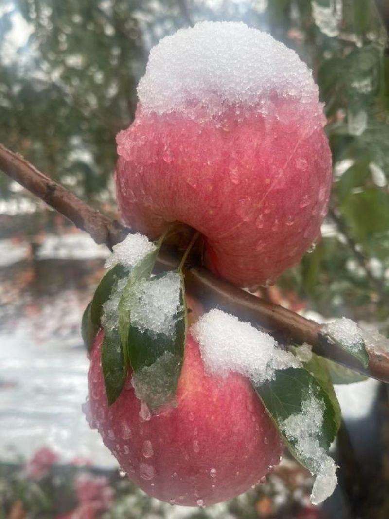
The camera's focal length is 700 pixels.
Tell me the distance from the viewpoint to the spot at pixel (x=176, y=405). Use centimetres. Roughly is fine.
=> 26 centimetres
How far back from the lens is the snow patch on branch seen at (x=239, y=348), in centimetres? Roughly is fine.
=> 27 centimetres
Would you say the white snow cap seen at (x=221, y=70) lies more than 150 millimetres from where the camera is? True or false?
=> True
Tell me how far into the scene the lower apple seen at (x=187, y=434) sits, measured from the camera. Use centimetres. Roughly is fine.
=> 26 centimetres
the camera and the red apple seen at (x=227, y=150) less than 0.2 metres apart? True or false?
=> False
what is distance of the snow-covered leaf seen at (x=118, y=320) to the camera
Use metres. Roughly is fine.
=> 0.25 metres
